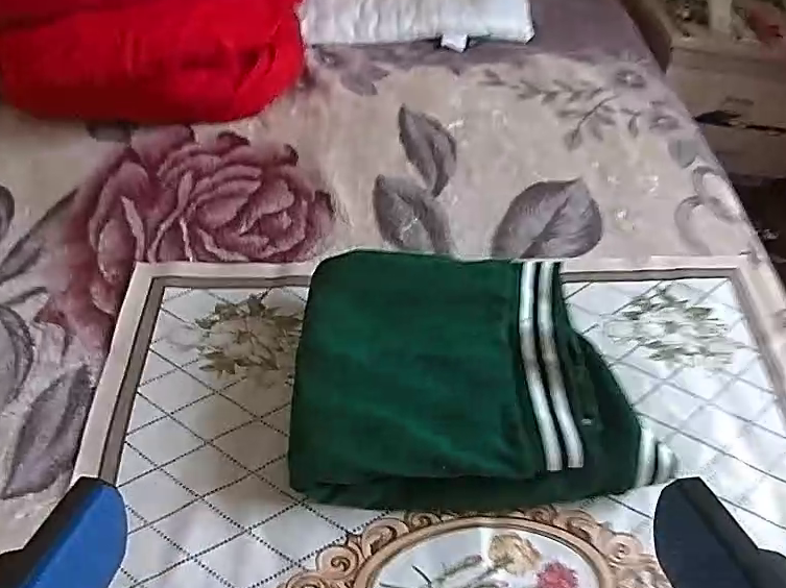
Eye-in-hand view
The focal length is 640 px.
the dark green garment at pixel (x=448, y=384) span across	321 mm.
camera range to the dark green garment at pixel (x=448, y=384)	610 mm.
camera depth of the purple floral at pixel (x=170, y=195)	892 mm.
